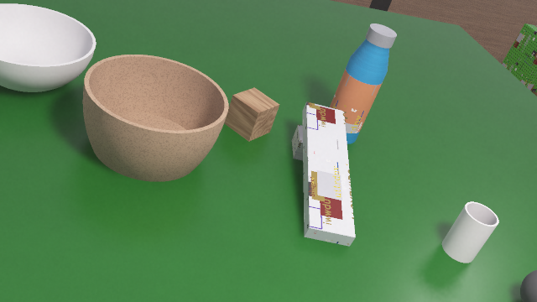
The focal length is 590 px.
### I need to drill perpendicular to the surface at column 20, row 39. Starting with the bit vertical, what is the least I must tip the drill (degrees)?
49 degrees

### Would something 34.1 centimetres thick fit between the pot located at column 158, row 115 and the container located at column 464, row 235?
no

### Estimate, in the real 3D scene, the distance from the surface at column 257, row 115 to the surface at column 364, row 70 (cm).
12.5 centimetres

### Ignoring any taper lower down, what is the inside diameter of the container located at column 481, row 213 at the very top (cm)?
2.9 centimetres

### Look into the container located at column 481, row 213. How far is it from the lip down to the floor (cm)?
4.4 centimetres

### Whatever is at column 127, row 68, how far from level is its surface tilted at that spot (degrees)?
87 degrees

